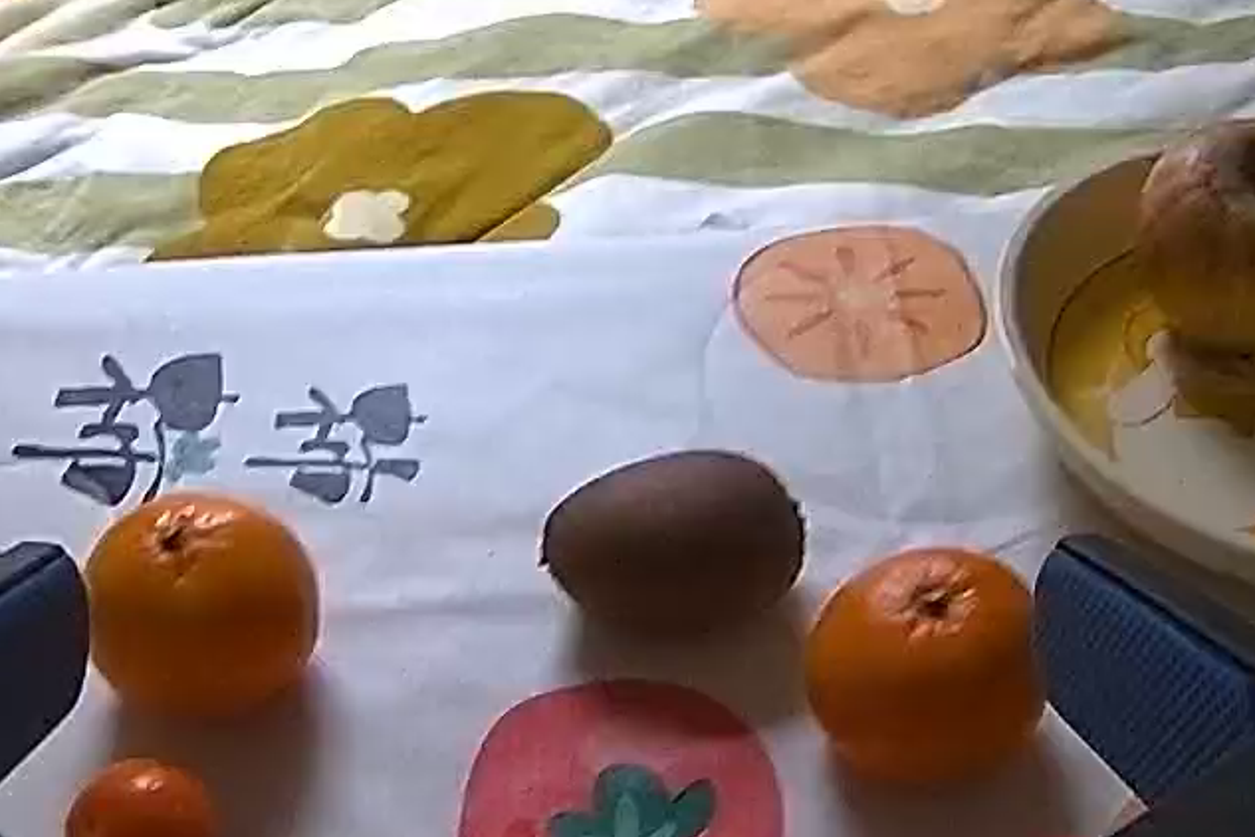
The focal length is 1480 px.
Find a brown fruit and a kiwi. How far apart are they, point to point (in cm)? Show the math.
Brown fruit: at (1250, 244), depth ≈ 39.6 cm
Kiwi: at (665, 540), depth ≈ 36.4 cm
Offset in the image plane ≈ 18.8 cm
Depth offset = 39.6 − 36.4 = 3.2 cm
Straight-line distance = √(offset in the image plane² + depth offset²) = √(18.8² + 3.2²) = 19.1 cm
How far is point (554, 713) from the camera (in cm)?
35.7
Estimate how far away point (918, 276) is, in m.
0.49
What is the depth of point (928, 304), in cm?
47.7
